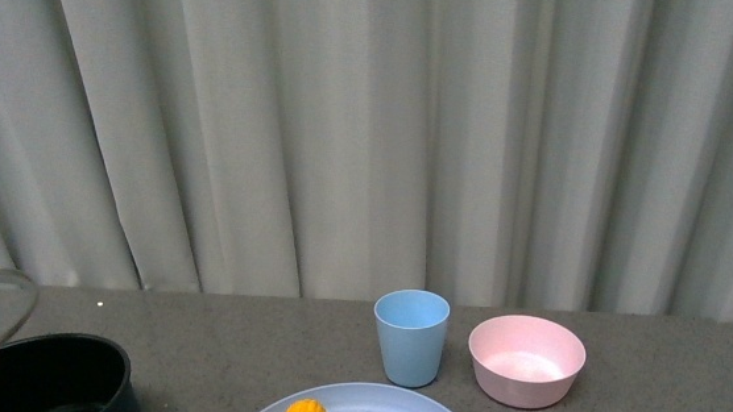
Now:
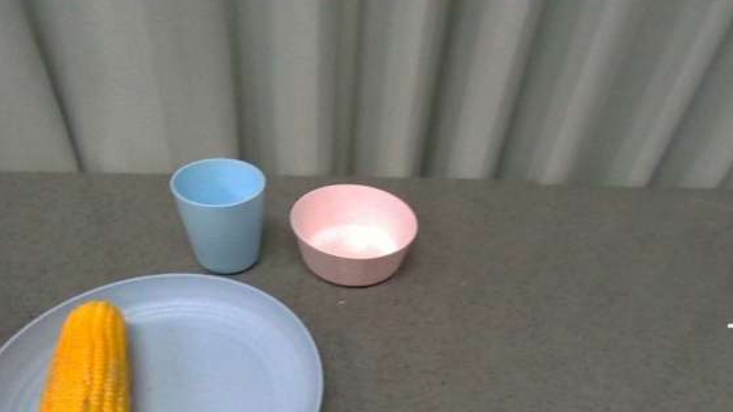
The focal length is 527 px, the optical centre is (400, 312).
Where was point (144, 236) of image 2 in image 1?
[344, 351]
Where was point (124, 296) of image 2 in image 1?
[327, 398]
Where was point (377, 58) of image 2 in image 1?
[552, 207]
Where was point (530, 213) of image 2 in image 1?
[707, 351]
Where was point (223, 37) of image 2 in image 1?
[423, 195]
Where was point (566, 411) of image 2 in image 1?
out of view
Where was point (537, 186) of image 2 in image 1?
[714, 324]
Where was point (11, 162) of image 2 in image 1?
[253, 289]
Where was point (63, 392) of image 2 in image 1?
out of view
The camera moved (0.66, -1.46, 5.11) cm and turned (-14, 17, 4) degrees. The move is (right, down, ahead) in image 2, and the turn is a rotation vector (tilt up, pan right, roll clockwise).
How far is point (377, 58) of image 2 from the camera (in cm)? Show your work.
Match in image 1: (552, 207)
Lens distortion: small
Corrected for the turn = (552, 207) rotated by (14, -17, -4) degrees = (384, 64)
Disparity in x = 384 − 377 = 7 px, too small to triangulate
Estimated depth ≈ 59.0 cm
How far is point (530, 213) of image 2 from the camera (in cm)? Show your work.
Match in image 1: (707, 351)
Lens distortion: small
Corrected for the turn = (707, 351) rotated by (14, -17, -4) degrees = (524, 209)
Disparity in x = 524 − 530 = -6 px, too small to triangulate
Estimated depth ≈ 64.0 cm
